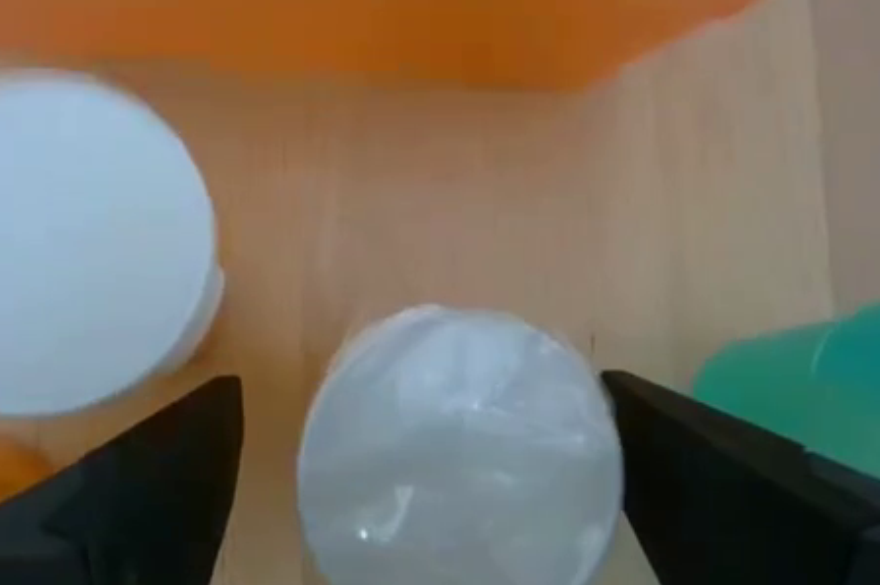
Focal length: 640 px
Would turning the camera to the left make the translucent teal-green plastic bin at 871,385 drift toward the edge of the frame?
yes

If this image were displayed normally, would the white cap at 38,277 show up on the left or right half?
left

